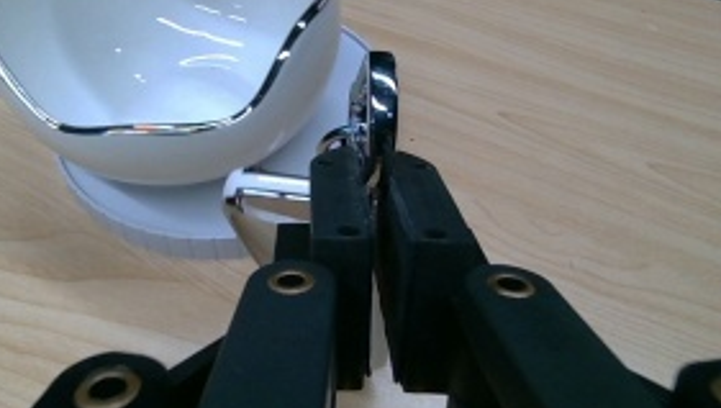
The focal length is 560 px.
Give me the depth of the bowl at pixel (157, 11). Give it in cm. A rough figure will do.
Approximately 25cm
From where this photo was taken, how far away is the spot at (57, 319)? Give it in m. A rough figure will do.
Approximately 0.21m
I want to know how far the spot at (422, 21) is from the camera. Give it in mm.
Approximately 341mm
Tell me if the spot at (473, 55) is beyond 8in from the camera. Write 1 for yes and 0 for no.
1
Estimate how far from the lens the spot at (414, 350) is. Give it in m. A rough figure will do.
Approximately 0.08m
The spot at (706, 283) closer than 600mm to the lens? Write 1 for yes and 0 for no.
1
